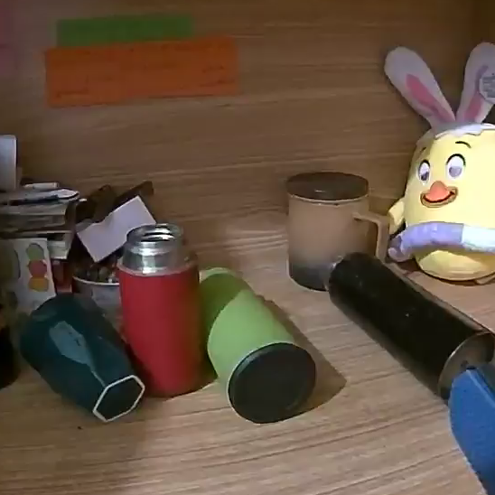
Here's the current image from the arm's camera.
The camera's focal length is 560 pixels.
**length the dark teal cup at 81,357 please
Give it in millimeters.**
~106 millimeters

**which is nearer, the green cup at 253,346 or the frosted mug**
The green cup

**What depth does the camera see the dark teal cup at 81,357 at, in millimeters?**
~382 millimeters

